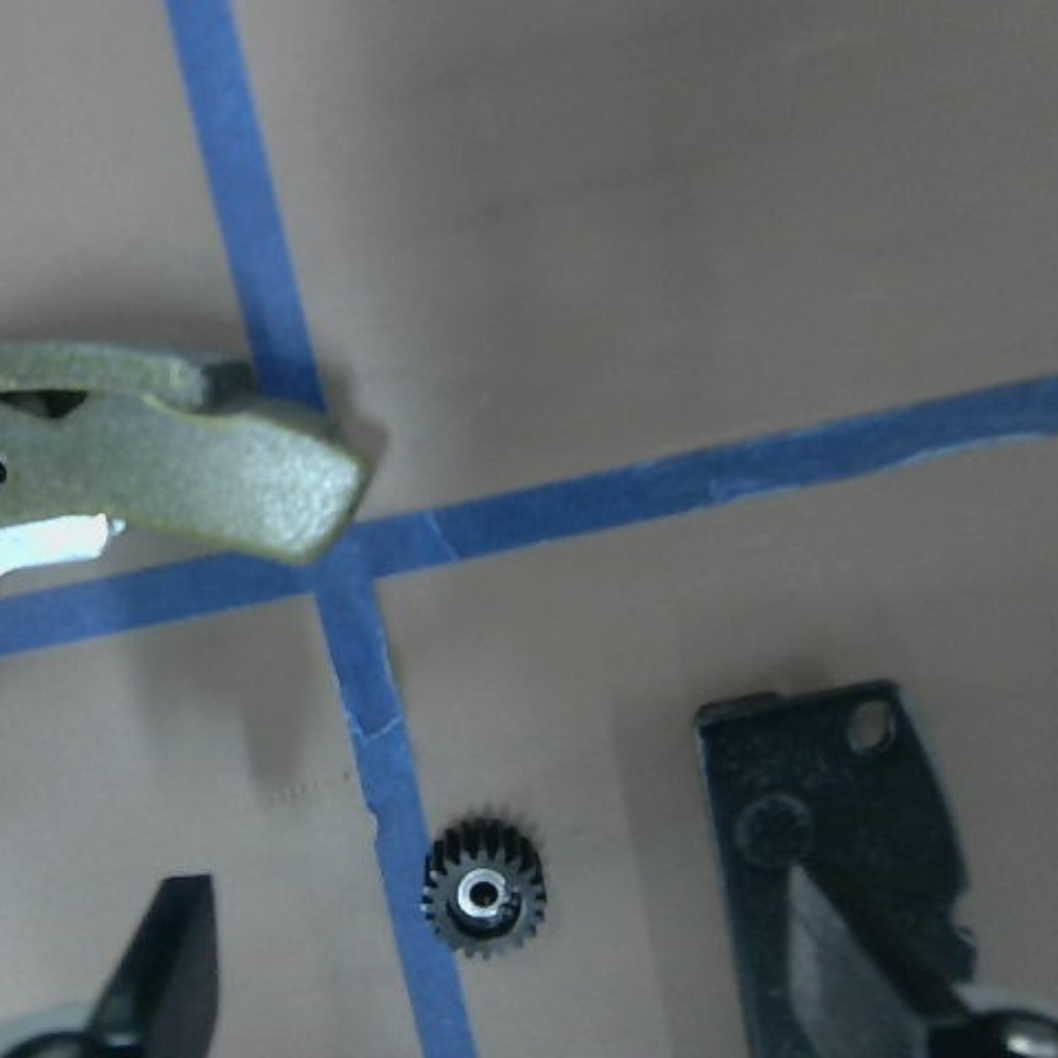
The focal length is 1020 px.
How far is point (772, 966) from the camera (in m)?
0.18
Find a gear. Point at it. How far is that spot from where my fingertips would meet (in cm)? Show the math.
Where the fingertips would meet: pixel (497, 899), depth ≈ 16.0 cm
Gear: pixel (483, 882), depth ≈ 17.9 cm
Forward = object depth - fingertip depth = 17.9 - 16.0 = 1.9 cm
Right of the fingertips ≈ -0.1 cm
Down from the fingertips ≈ 0.4 cm
Distance = sqrt(forward^2 + right^2 + down^2) = sqrt(1.9^2 + (-0.1)^2 + 0.4^2) = 1.9 cm
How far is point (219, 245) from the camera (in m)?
0.17
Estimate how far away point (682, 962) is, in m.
0.19
